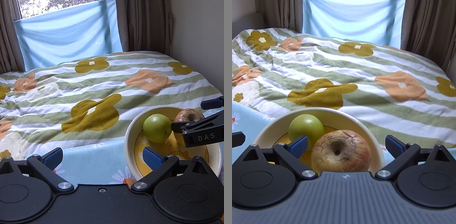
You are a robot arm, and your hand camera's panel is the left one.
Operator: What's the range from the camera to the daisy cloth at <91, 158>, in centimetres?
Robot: The distance from the camera to the daisy cloth at <91, 158> is 23.3 centimetres.
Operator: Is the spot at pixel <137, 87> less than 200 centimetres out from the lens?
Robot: yes
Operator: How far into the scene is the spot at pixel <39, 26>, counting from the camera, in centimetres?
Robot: The distance between the lens and the spot at pixel <39, 26> is 98.0 centimetres.
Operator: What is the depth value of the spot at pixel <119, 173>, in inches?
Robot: In camera coordinates, the spot at pixel <119, 173> has a depth of 8.2 inches.
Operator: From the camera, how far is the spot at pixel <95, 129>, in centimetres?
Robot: The z-distance from the camera to the spot at pixel <95, 129> is 51.2 centimetres.
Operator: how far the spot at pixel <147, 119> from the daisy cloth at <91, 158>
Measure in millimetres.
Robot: The straight-line distance between the spot at pixel <147, 119> and the daisy cloth at <91, 158> is 130 millimetres.
